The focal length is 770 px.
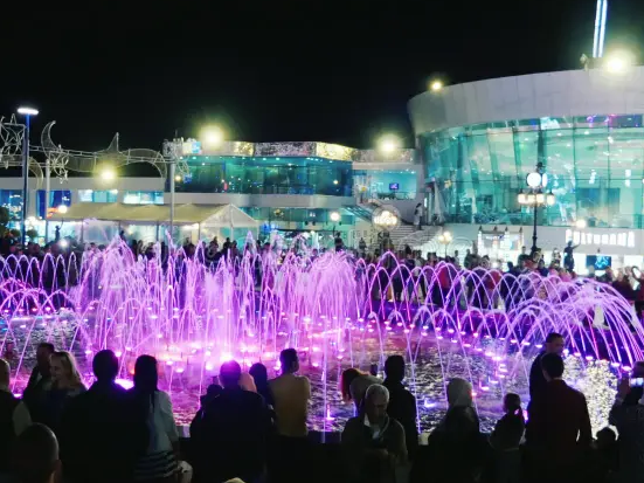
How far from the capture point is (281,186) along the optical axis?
59.3m

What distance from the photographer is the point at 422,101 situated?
46984mm

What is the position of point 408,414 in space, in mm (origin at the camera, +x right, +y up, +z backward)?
(675, -1350, -6037)

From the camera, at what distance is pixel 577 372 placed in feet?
46.7

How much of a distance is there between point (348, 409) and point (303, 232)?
46732 mm

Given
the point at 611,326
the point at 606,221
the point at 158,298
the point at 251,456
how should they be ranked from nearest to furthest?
1. the point at 251,456
2. the point at 611,326
3. the point at 158,298
4. the point at 606,221

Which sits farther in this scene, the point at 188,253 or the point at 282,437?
the point at 188,253

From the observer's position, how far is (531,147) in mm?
42255

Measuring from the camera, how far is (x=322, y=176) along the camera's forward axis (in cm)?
6066

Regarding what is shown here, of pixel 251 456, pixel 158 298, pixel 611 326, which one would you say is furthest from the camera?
pixel 158 298

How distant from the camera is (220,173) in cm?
6016

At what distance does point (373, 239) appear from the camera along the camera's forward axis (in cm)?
5167

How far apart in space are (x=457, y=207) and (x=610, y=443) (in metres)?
41.3

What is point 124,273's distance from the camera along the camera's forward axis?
23503mm

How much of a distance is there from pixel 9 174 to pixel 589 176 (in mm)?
46853

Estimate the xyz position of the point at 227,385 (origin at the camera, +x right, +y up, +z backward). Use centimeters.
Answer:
(-66, -101, -540)

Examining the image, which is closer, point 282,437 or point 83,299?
point 282,437

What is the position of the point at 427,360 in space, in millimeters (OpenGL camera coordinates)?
(2025, -2295, -14892)

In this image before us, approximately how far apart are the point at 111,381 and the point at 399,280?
16.6 m

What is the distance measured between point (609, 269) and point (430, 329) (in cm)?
593

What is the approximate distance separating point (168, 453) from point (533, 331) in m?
13.7

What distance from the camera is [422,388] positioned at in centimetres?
1230

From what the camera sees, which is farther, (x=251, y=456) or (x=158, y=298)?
(x=158, y=298)
